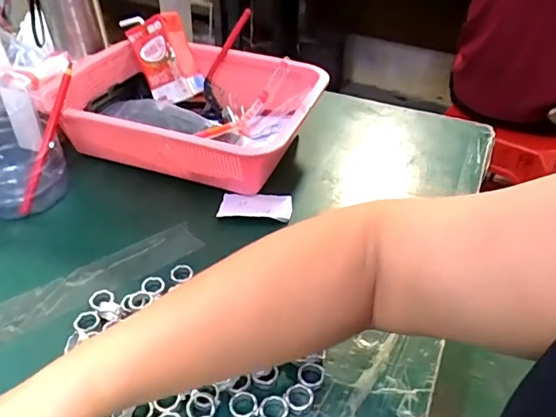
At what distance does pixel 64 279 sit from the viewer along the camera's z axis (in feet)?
1.438

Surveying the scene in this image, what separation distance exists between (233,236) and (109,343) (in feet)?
0.728

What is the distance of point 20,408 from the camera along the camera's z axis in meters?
0.253

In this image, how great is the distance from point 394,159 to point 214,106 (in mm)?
249

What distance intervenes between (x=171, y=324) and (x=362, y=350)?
0.565ft

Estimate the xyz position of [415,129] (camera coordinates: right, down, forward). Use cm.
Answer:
(18.7, -10.8, 65.7)

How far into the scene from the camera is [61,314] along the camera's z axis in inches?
15.95

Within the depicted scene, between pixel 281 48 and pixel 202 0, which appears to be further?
pixel 281 48

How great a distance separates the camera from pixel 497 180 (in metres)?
1.170

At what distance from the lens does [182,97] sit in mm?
629

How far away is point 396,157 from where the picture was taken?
0.639 metres

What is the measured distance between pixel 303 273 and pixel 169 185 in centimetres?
28.4

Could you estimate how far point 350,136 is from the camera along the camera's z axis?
2.187 ft

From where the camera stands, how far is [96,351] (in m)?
0.277

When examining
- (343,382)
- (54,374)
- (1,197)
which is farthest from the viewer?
(1,197)

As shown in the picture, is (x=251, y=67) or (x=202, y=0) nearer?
(x=251, y=67)

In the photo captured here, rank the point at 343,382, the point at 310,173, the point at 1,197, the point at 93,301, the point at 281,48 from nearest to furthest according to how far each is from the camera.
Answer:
the point at 343,382 < the point at 93,301 < the point at 1,197 < the point at 310,173 < the point at 281,48

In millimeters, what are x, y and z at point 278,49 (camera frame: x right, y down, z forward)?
(0, -692, 2099)

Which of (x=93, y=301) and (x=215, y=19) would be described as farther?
(x=215, y=19)

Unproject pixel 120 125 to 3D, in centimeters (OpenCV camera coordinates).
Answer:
(-16.2, -8.6, 49.7)

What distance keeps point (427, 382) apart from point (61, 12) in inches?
23.55

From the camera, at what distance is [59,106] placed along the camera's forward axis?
1.646ft

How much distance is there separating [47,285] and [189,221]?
14.3 cm
